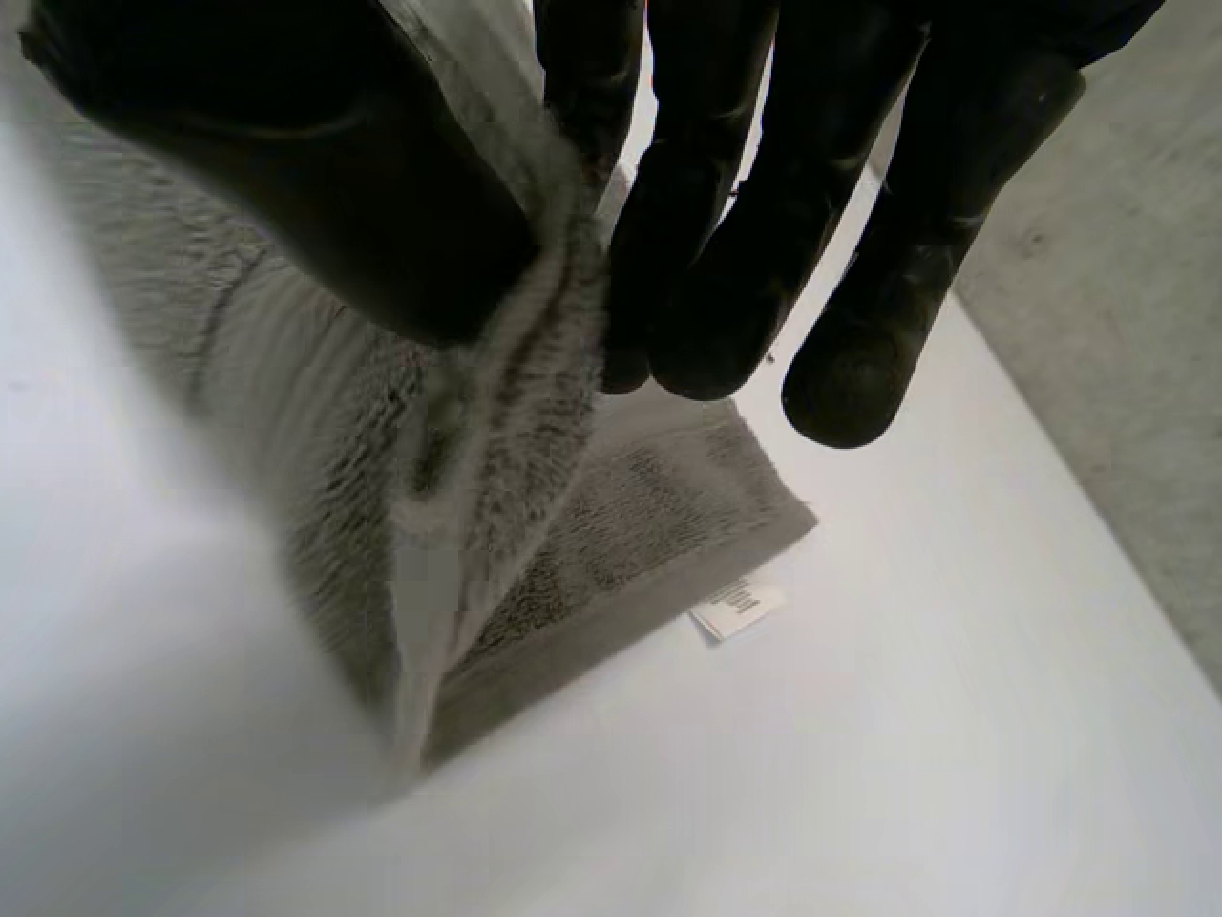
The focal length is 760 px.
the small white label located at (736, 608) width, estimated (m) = 0.019
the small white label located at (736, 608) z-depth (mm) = 323
